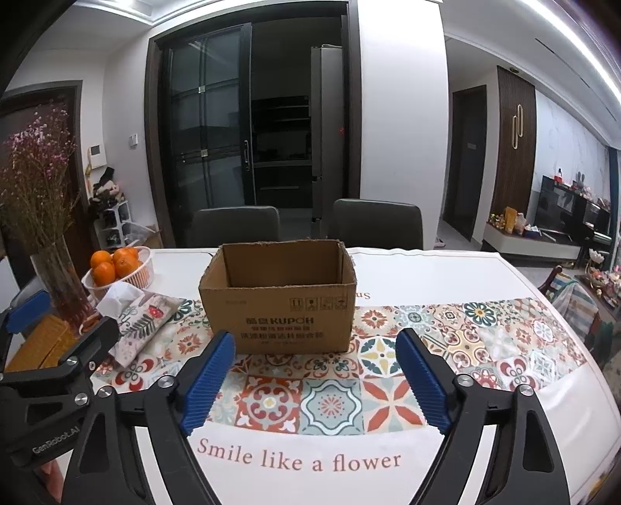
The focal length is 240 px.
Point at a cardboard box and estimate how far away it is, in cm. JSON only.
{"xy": [280, 311], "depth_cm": 33.8}
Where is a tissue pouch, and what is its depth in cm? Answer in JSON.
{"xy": [144, 323], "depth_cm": 38.6}
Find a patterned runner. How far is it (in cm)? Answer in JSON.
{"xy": [330, 404], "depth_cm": 31.0}
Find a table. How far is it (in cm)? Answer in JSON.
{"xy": [446, 272], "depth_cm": 62.7}
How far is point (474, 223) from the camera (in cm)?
256.4
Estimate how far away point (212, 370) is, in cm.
8.8
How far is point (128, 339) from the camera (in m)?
0.340
